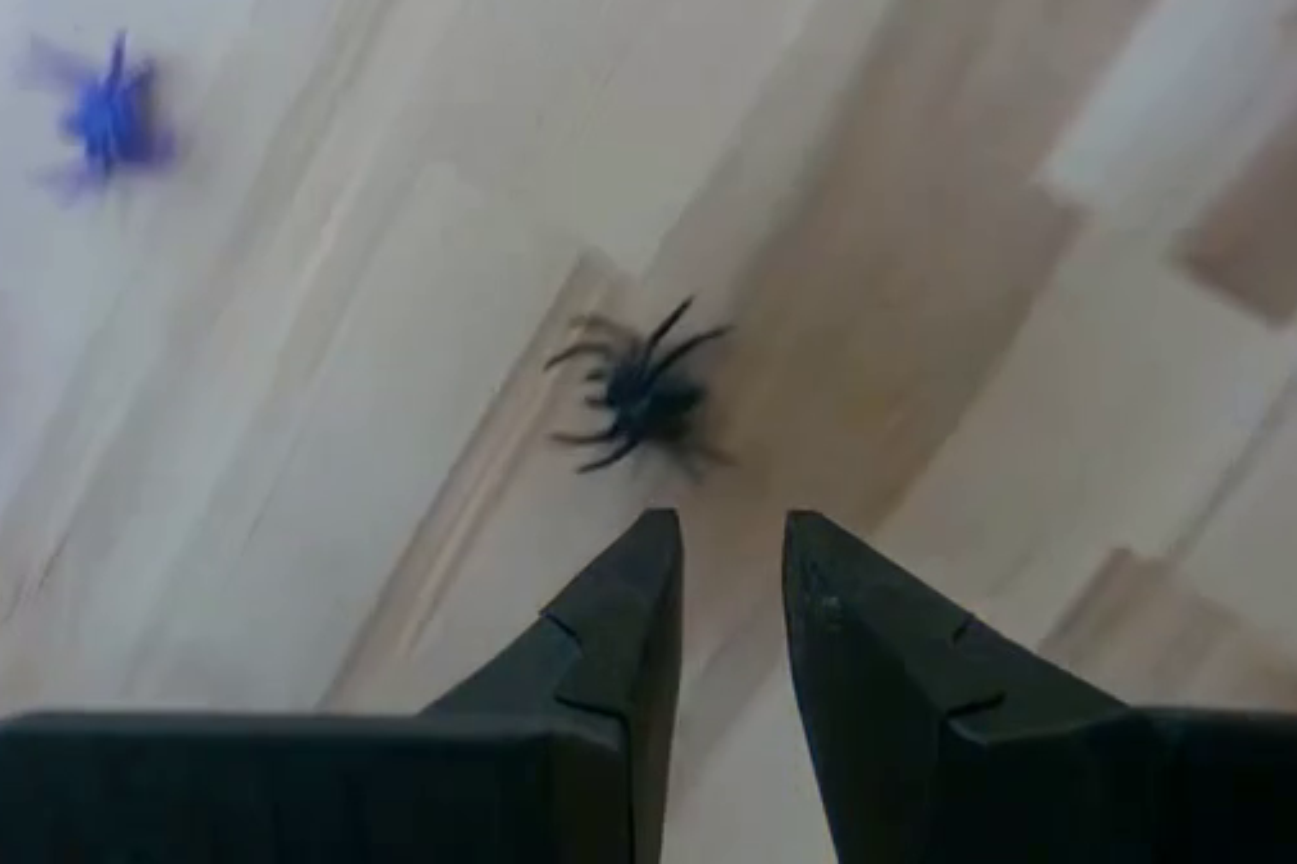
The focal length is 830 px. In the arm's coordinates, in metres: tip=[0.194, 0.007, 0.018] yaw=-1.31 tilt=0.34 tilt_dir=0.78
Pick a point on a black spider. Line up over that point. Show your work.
Black spider: at (639, 398)
Going straight down, the gripper lands at: (758, 511)
Error right in the picture ≈ -0.020 m
Error up in the picture ≈ 0.020 m
Picture right, in the arm's axes = (cos(yaw), sin(yaw)) = (cos(-1.31), sin(-1.31)) = (0.258, -0.966)
Picture up, in the arm's axes = (-sin(yaw), cos(yaw)) = (0.966, 0.258)
Move = error right × picture right + error up × picture up = -0.020 × (0.258, -0.966) + 0.020 × (0.966, 0.258) = (0.014, 0.024) m
Target = tip + move = (0.194, 0.007) + (0.014, 0.024) = (0.208, 0.031) m
Distance to move = √(0.014² + 0.024²) = 0.028 m
Already lined up (within 0.02 m)? 0.028 ≥ 0.02, so no
